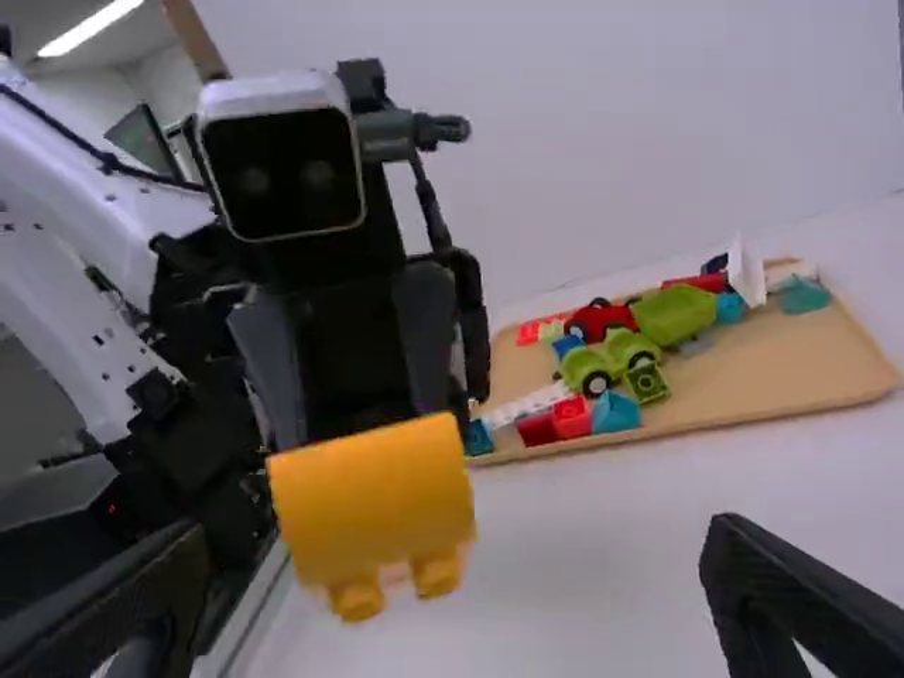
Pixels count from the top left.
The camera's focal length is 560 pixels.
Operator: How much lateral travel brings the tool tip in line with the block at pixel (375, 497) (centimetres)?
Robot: 1.4 centimetres left to line up with the block at pixel (375, 497).
